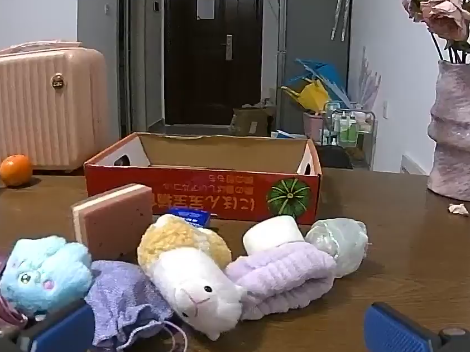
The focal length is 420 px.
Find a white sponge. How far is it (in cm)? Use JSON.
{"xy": [272, 235], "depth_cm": 40.6}
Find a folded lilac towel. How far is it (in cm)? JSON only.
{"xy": [283, 276], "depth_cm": 35.4}
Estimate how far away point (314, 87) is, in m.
2.72
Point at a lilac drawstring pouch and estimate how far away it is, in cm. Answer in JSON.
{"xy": [124, 307], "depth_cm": 31.9}
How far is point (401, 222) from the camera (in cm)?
56.5
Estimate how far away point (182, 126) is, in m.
4.95
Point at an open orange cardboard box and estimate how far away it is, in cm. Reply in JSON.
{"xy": [202, 173], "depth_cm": 54.0}
